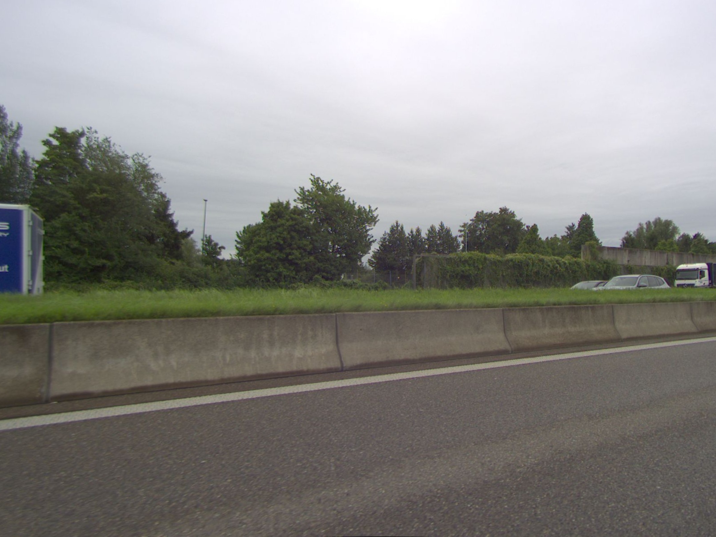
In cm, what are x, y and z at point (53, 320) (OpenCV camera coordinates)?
(-342, 57, 515)

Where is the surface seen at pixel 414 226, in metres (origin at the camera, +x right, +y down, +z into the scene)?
(8.54, -5.98, 65.48)

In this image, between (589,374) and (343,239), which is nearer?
(589,374)

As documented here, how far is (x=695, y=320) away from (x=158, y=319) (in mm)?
13138

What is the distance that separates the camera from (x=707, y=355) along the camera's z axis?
7.75m

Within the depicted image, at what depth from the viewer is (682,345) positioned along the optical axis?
8897 mm

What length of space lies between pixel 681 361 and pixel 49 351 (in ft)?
30.3

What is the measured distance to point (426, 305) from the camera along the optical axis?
7.73 metres

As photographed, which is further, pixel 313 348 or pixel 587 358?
pixel 587 358

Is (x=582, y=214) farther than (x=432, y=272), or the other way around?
(x=582, y=214)

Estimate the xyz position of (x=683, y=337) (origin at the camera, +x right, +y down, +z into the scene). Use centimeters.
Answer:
(768, 157, 998)

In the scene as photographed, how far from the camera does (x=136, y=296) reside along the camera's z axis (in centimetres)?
707

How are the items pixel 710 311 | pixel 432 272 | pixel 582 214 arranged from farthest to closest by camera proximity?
pixel 582 214 > pixel 432 272 > pixel 710 311

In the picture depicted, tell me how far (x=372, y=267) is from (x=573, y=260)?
2746cm

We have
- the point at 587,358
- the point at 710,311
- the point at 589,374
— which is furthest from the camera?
the point at 710,311

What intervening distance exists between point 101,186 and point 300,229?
15322mm

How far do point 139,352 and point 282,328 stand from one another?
5.87 ft

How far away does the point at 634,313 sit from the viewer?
10.4m

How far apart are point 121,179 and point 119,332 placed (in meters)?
32.9

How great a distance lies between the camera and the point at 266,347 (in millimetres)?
6178

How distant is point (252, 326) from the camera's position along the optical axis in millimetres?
6106

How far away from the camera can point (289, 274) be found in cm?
3815

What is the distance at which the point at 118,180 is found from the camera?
34370mm
